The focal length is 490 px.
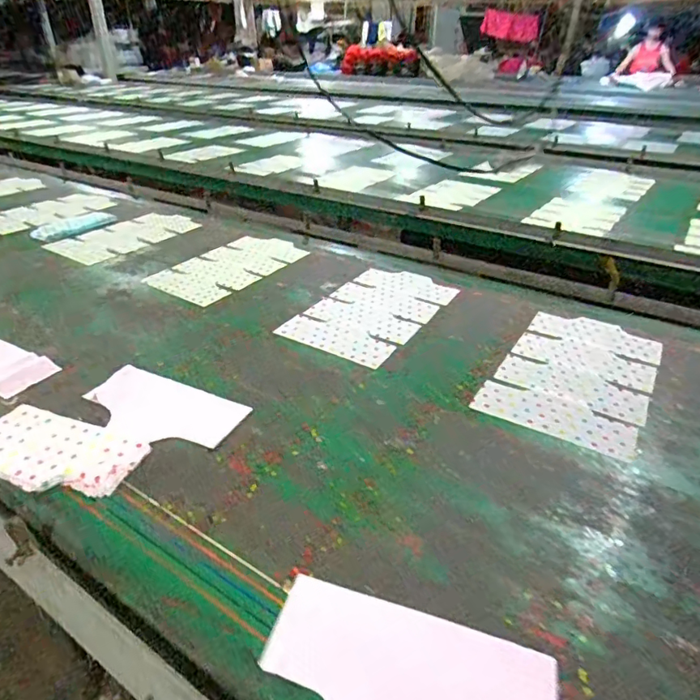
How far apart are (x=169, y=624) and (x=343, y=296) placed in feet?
3.123

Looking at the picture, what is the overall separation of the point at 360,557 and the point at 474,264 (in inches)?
44.37

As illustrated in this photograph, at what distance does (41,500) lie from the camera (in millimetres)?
785

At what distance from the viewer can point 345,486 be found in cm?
79.9

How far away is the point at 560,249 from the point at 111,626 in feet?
5.953

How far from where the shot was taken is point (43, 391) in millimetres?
1027

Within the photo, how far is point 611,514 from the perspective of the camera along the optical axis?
0.761m

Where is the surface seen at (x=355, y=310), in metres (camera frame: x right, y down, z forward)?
(0.014, -0.106, 1.334)

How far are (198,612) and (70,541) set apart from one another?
9.77 inches

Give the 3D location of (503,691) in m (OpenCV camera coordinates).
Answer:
(0.172, 0.382, 0.551)

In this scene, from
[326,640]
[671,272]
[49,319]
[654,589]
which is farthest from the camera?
[671,272]

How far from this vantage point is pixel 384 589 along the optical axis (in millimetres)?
661

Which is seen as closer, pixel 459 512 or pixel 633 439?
pixel 459 512

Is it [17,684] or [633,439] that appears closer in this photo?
[17,684]

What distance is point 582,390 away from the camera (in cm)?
103.1

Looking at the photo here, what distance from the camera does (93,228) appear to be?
1988mm

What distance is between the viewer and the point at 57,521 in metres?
0.758

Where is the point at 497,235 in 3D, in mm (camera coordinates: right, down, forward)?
(598, -466, 2005)

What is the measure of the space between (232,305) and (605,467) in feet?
3.187

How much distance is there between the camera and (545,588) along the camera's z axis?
0.656m

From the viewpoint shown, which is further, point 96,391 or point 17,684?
point 96,391

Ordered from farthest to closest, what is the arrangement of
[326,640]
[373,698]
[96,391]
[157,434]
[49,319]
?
[49,319]
[96,391]
[157,434]
[326,640]
[373,698]

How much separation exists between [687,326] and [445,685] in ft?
3.568
